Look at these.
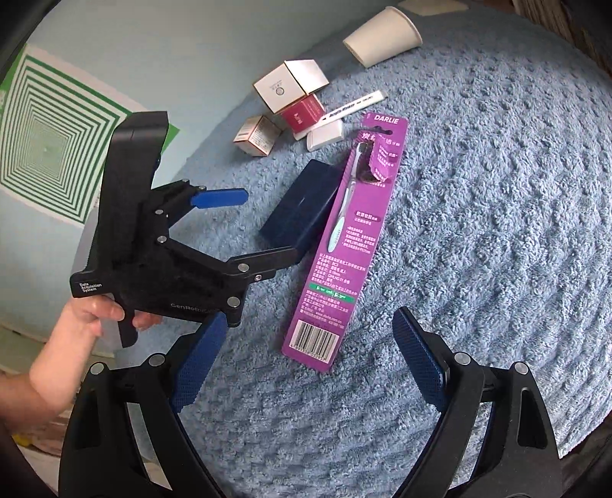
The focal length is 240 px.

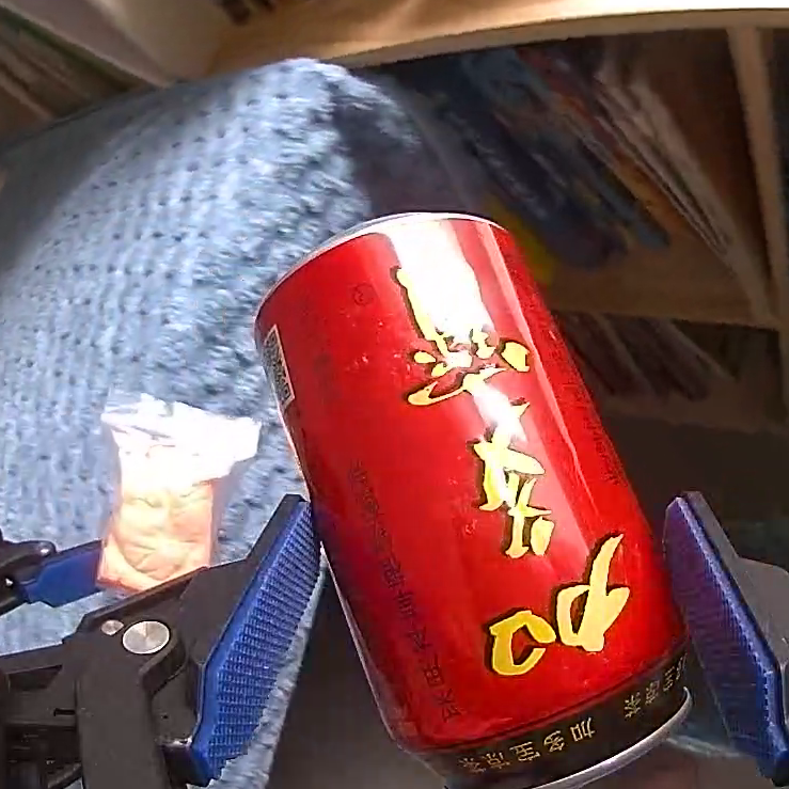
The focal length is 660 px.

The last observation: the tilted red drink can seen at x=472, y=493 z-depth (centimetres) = 10.1
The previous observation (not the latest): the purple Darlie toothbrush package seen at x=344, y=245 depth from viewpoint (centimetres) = 17.6
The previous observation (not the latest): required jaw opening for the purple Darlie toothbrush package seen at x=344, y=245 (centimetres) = 4.2
